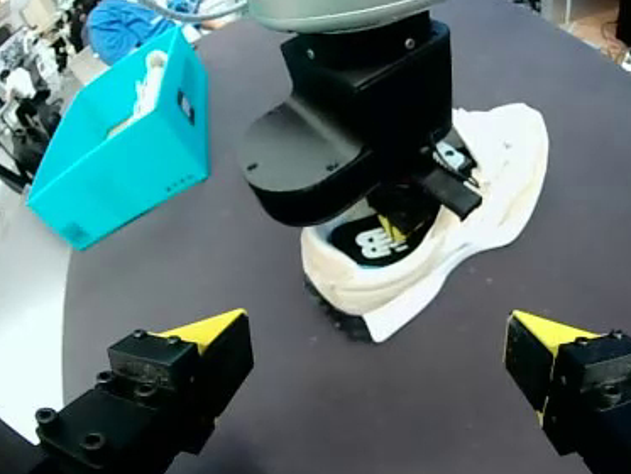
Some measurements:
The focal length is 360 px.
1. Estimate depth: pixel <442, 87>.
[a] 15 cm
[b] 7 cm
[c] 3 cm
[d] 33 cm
[a] 15 cm
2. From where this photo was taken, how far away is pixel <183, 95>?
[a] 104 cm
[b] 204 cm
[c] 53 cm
[c] 53 cm
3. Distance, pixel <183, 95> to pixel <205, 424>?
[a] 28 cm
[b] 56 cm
[b] 56 cm
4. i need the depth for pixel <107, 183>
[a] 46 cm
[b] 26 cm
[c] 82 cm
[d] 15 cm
[a] 46 cm
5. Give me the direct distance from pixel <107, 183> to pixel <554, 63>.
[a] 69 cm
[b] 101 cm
[a] 69 cm
